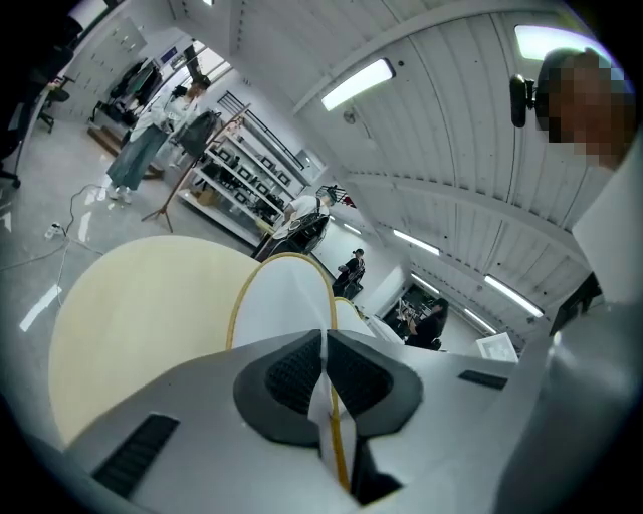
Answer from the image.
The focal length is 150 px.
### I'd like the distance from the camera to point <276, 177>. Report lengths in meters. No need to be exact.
Roughly 2.5 meters from the viewpoint.

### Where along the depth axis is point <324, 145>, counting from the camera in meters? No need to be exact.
About 2.9 meters from the camera.

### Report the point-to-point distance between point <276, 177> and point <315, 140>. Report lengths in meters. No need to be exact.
roughly 1.3 meters

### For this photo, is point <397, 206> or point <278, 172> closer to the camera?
Pretty sure it's point <278, 172>.

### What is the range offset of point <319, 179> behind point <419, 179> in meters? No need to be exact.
About 1.3 meters further away.

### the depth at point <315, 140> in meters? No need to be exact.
Roughly 2.8 meters from the viewpoint.

